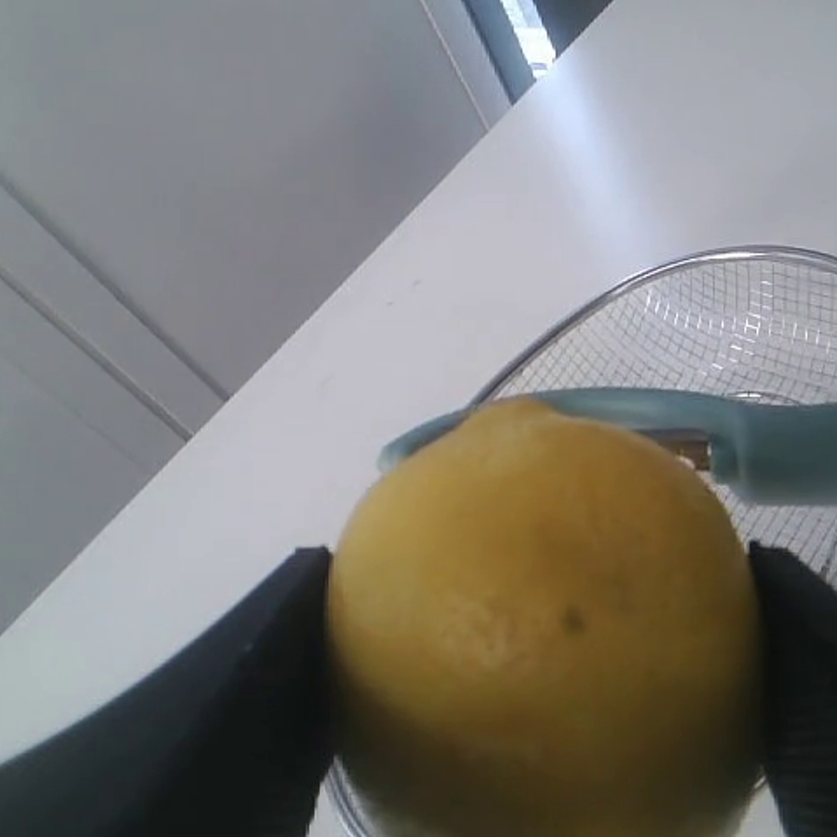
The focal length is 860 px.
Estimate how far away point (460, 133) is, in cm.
130.4
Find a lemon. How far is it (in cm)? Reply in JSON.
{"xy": [542, 605], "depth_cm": 9.0}
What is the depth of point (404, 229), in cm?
72.8
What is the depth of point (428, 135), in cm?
126.0
